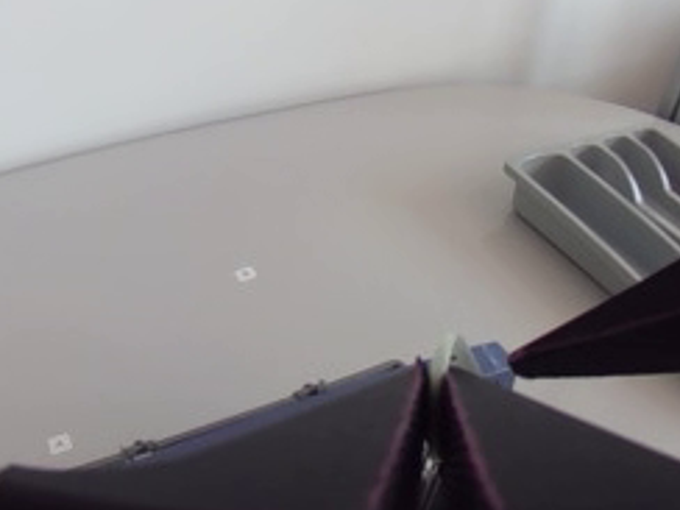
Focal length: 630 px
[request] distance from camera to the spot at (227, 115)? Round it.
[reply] About 80 centimeters.
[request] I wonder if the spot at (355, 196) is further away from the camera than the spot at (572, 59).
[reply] Nope.
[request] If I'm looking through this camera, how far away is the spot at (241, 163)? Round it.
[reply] About 72 centimeters.
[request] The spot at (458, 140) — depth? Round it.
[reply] About 80 centimeters.
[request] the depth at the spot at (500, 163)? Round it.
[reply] About 77 centimeters.
